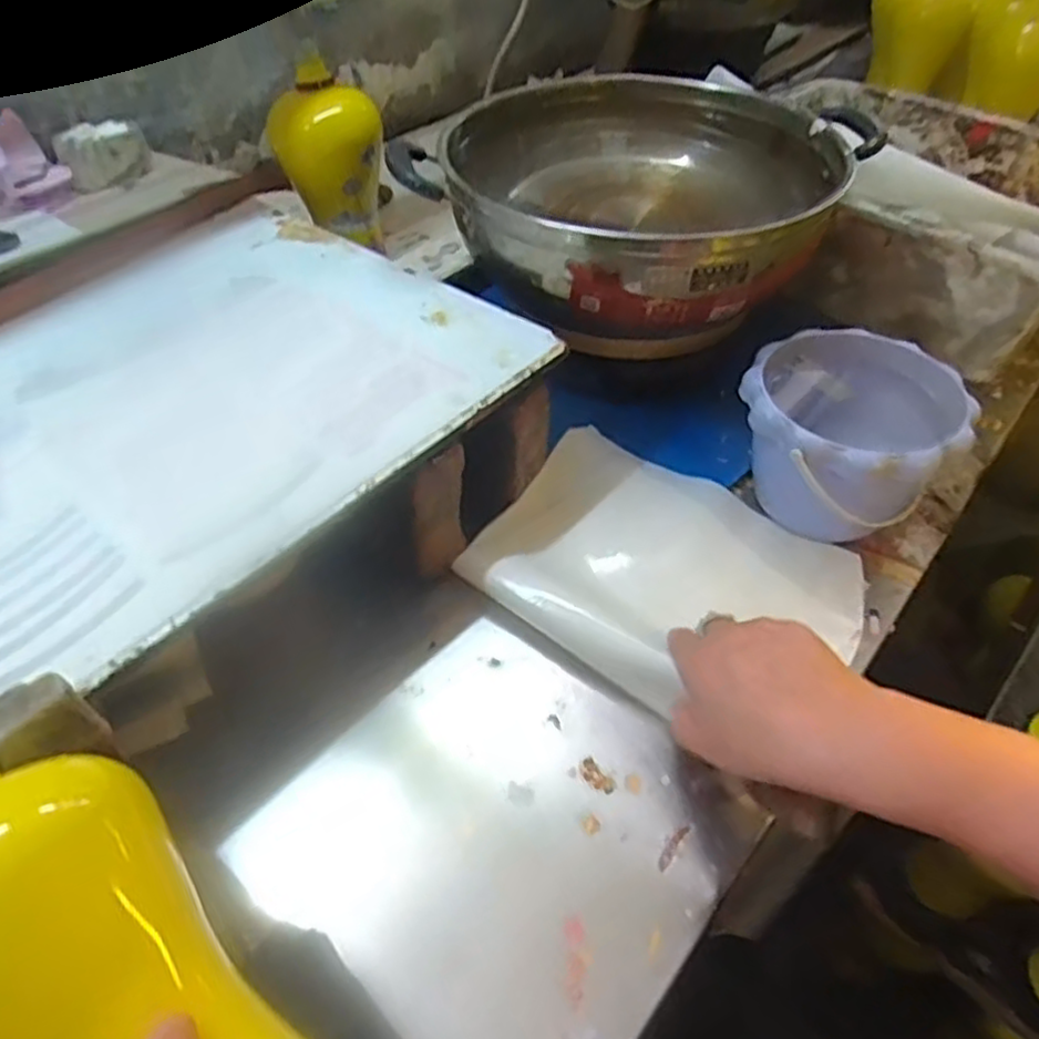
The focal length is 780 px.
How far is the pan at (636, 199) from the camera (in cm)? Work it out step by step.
Edge pixels: (385, 145), (885, 145)
Actual size: about 44.5 cm
Apparent size = 885 - 385 = 500 px
Distance = focal length * actual size / apparent size = 780 * 44.5 / 500 = 69.4 cm
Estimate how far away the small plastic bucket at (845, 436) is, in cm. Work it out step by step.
Edge pixels: (747, 415), (980, 415)
Actual size: about 18.2 cm
Apparent size = 980 - 747 = 233 px
Distance = focal length * actual size / apparent size = 780 * 18.2 / 233 = 60.9 cm
